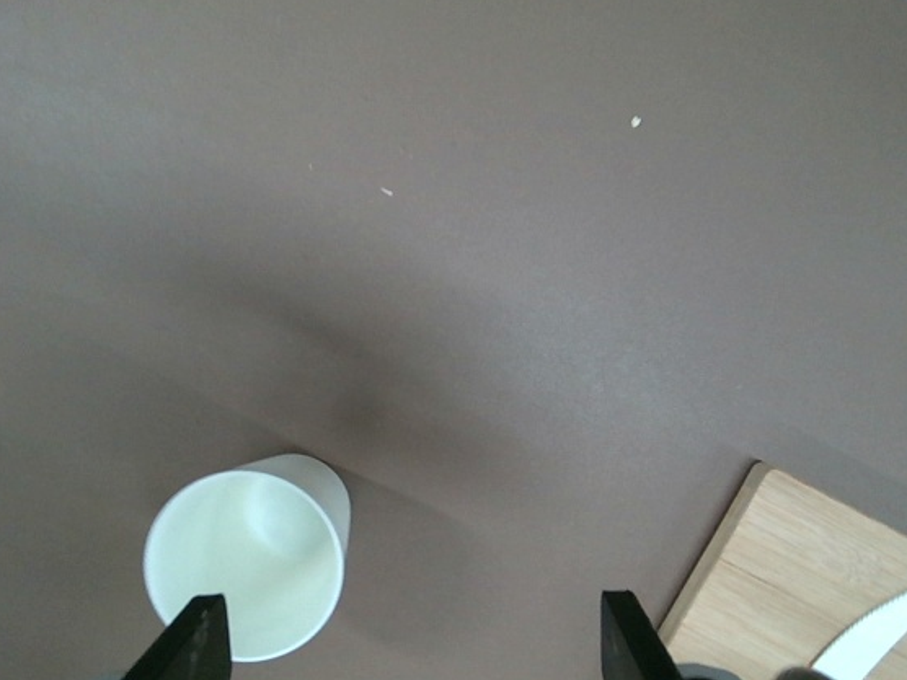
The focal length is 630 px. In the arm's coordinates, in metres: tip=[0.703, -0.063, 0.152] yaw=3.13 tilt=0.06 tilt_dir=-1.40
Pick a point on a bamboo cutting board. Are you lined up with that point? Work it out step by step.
Bamboo cutting board: at (803, 573)
Spot straight below the gripper: (434, 473)
Gap right in the image ≈ 0.178 m
Gap up in the image ≈ -0.047 m
Image right, in the arm's axes = (cos(yaw), sin(yaw)) = (cos(3.13), sin(3.13)) = (-1.000, 0.012)
Image up, in the arm's axes = (-sin(yaw), cos(yaw)) = (-0.012, -1.000)
Move = gap right * image right + gap up * image up = 0.178 * (-1.000, 0.012) + (-0.047) * (-0.012, -1.000) = (-0.177, 0.049) m
New position = tip + move = (0.703, -0.063) + (-0.177, 0.049) = (0.526, -0.014) m
Length of the move = sqrt((-0.177)^2 + 0.049^2) = 0.184 m
Lined up (within 0.02 m)? 0.184 >= 0.02, so no
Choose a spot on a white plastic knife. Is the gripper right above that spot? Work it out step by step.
White plastic knife: at (880, 635)
Spot straight below the gripper: (434, 473)
Gap right in the image ≈ 0.215 m
Gap up in the image ≈ -0.078 m
Image right, in the arm's axes = (cos(yaw), sin(yaw)) = (cos(3.13), sin(3.13)) = (-1.000, 0.012)
Image up, in the arm's axes = (-sin(yaw), cos(yaw)) = (-0.012, -1.000)
Move = gap right * image right + gap up * image up = 0.215 * (-1.000, 0.012) + (-0.078) * (-0.012, -1.000) = (-0.214, 0.081) m
New position = tip + move = (0.703, -0.063) + (-0.214, 0.081) = (0.489, 0.018) m
Length of the move = sqrt((-0.214)^2 + 0.081^2) = 0.229 m
Lined up (within 0.02 m)? 0.229 >= 0.02, so no
